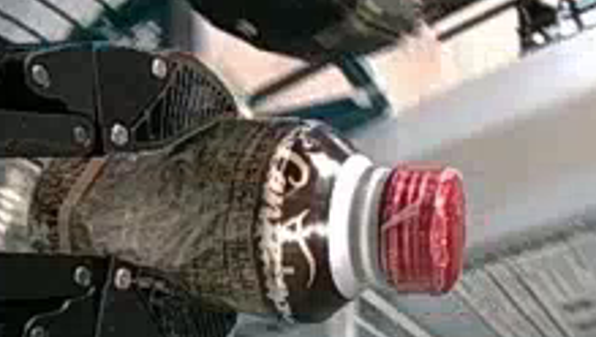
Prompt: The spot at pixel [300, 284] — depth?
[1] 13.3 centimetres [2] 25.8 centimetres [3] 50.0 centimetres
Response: 1

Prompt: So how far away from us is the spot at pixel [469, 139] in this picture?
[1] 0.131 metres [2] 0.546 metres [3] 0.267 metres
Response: 3

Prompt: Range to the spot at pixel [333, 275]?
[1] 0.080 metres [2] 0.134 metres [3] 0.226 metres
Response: 2

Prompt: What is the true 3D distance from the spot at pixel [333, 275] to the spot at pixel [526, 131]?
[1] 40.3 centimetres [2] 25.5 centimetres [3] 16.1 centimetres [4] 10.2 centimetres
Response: 3

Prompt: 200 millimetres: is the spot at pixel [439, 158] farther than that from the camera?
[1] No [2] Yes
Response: 2

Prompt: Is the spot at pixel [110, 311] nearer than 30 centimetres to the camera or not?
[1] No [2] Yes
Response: 2

